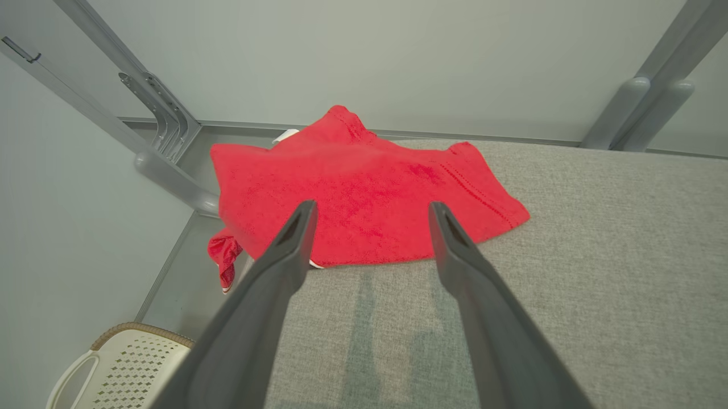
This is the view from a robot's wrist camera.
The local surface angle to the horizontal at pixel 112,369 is 90 degrees.
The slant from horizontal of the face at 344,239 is 13 degrees.
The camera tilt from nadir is 35 degrees.
